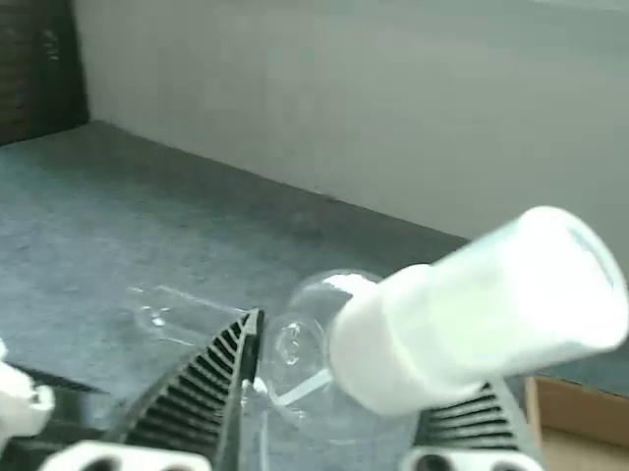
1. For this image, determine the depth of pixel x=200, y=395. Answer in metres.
Maybe 0.090 meters.
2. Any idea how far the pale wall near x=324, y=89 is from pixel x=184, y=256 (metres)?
Looks like 0.247 meters.
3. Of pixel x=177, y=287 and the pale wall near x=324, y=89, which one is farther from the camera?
The pale wall near x=324, y=89 is further away.
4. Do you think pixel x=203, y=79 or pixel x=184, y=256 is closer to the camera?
Looks like pixel x=184, y=256.
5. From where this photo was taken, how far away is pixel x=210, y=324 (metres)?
0.359 meters.
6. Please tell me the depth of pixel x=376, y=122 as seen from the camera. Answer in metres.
Looks like 0.496 meters.
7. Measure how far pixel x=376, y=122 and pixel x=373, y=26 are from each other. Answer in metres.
Best guess: 0.097 meters.
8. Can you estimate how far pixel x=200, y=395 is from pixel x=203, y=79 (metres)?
It's about 0.577 meters.
